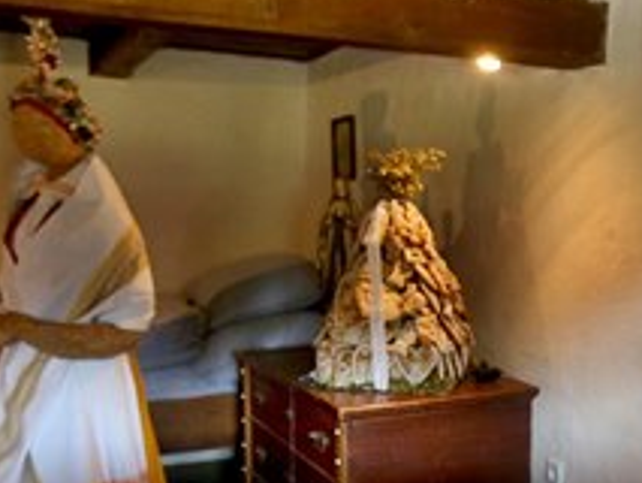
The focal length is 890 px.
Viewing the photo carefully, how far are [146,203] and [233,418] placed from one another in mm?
1417

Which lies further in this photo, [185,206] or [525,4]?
[185,206]

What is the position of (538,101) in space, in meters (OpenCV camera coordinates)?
(0.60, -0.39, 2.43)

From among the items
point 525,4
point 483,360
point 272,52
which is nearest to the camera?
point 525,4

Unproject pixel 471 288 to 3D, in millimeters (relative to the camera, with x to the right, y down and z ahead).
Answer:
(492, 150, 2858)

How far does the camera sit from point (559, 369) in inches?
91.8

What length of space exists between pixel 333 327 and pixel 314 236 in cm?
213

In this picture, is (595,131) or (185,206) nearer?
(595,131)

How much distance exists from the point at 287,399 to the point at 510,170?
91 cm

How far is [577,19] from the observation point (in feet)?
6.88

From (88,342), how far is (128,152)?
7.25 ft

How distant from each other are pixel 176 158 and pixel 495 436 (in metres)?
2.54

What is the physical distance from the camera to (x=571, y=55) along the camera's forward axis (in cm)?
211

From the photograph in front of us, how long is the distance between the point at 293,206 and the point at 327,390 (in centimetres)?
233

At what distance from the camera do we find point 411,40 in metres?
2.08

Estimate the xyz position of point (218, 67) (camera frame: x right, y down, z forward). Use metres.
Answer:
(-0.42, -0.78, 4.41)

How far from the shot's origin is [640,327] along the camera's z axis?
197 centimetres

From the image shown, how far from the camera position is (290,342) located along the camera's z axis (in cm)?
326

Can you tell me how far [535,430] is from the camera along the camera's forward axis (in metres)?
2.42

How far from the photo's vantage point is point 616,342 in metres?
2.07

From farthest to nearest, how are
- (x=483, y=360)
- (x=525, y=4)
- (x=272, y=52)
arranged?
(x=272, y=52), (x=483, y=360), (x=525, y=4)

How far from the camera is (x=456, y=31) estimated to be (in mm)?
2078
